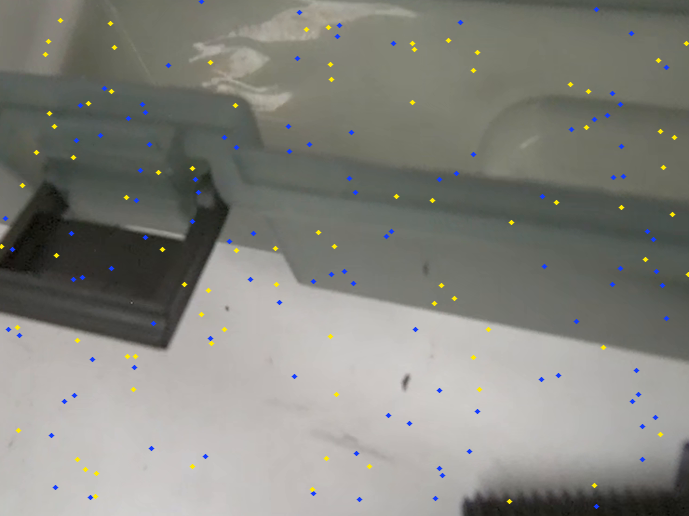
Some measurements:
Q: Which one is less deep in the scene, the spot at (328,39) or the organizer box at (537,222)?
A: The organizer box at (537,222)
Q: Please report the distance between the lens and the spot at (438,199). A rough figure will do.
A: 7 centimetres
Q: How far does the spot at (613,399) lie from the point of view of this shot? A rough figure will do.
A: 11 centimetres
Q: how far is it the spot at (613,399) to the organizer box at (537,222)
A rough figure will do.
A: 5 centimetres
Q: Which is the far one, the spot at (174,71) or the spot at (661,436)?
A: The spot at (174,71)
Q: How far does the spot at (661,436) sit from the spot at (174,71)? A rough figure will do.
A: 11 centimetres
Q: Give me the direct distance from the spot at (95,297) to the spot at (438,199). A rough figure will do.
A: 4 centimetres
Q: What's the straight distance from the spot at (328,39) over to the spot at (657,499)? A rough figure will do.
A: 9 centimetres
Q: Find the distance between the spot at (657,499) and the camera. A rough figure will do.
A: 9 centimetres
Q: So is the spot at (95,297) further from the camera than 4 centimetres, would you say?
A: Yes
